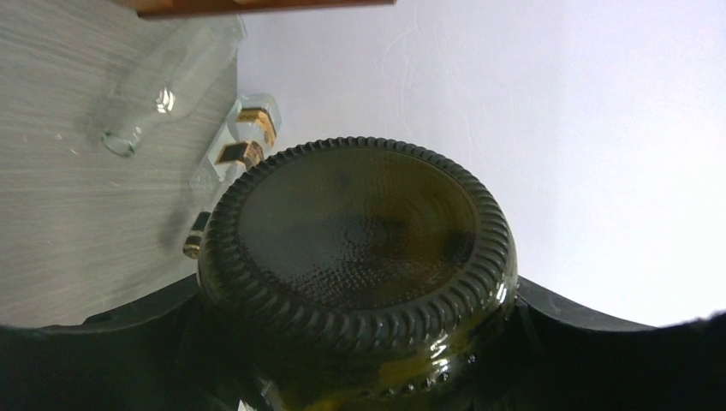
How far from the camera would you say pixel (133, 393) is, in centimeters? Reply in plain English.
The camera sees pixel (133, 393) at a depth of 6.6 centimeters.
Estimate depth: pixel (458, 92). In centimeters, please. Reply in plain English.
Looking through the camera, pixel (458, 92) is about 56.9 centimeters away.
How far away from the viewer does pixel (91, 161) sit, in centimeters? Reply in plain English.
The distance between the lens and pixel (91, 161) is 33.0 centimeters.
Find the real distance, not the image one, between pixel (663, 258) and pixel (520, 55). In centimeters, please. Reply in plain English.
distance from pixel (663, 258) to pixel (520, 55) is roughly 36.8 centimeters
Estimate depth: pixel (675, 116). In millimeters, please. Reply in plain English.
Measured from the camera, pixel (675, 116) is 525 millimeters away.
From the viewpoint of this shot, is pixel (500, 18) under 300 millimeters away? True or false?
false
